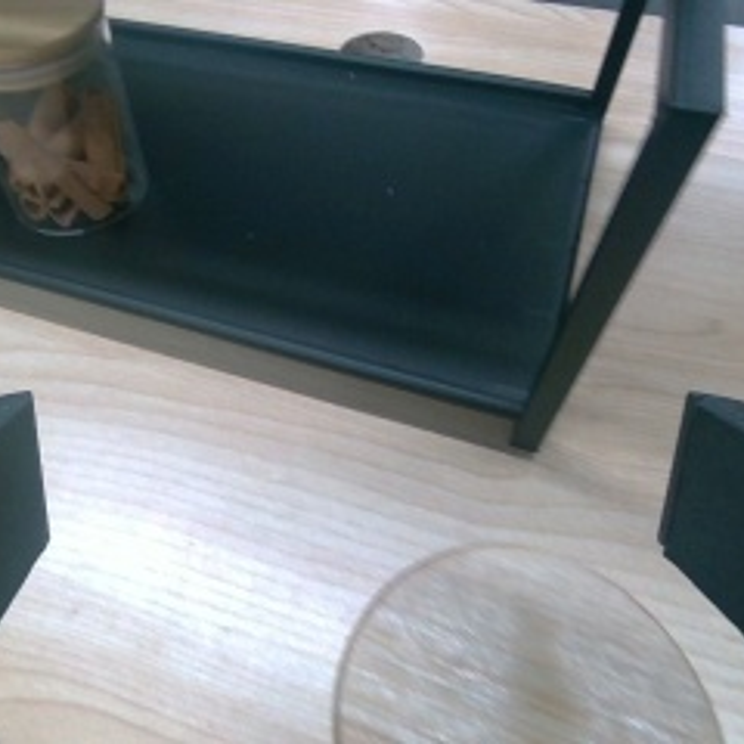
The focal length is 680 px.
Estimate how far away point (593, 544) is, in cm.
21.9
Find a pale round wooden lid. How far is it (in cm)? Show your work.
Location: (525, 652)
Edges: (348, 643), (674, 643)
Size in the image = 674 - 348 = 326 px
True size ~ 5.9 cm
Distance = focal length * true size / size in the image = 680 * 5.9 / 326 = 12.3 cm
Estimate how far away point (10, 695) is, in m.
0.201
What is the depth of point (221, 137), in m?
0.331
